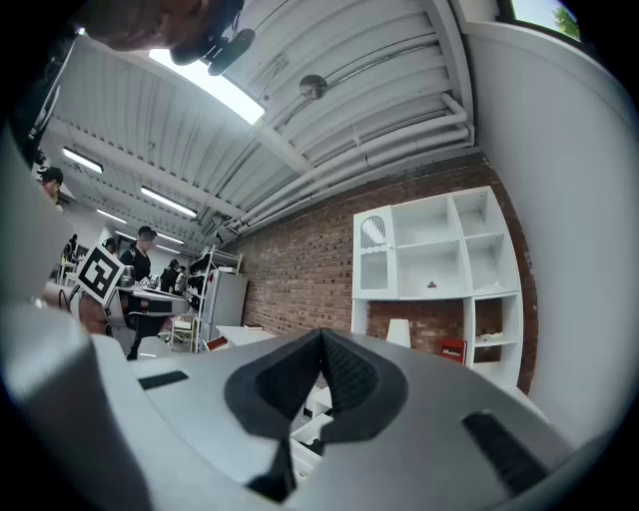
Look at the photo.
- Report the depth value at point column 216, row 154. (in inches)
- 68.2 inches
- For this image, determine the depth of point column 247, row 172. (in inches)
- 82.5 inches
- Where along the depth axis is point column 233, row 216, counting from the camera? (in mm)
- 3131 millimeters
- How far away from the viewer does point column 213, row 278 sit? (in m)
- 2.246 meters
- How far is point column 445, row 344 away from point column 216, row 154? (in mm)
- 3289 millimeters
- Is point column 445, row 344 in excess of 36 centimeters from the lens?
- yes
